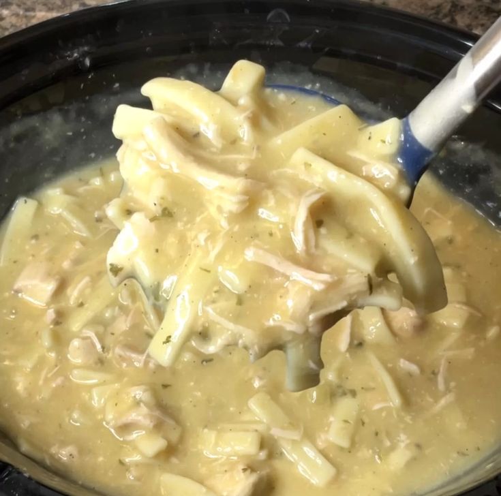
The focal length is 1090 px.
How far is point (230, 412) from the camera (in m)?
0.418
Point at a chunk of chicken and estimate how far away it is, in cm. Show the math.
Pixel: (37, 284)
Edge pixels: (18, 293), (58, 276)
Span in the image = √((58 - 18)² + (293 - 276)²) = 43 px
Physical span ≈ 1.8 cm
Depth = focal length × physical span / span in the image = 1090 × 1.8 / 43 = 45.6 cm
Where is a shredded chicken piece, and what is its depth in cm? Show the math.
Pixel: (289, 268)
Edge pixels: (245, 251), (328, 283)
Span in the image = √((328 - 245)² + (283 - 251)²) = 89 px
Physical span ≈ 2.8 cm
Depth = focal length × physical span / span in the image = 1090 × 2.8 / 89 = 34.3 cm
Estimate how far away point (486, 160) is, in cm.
48.7
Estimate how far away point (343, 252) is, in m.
0.344
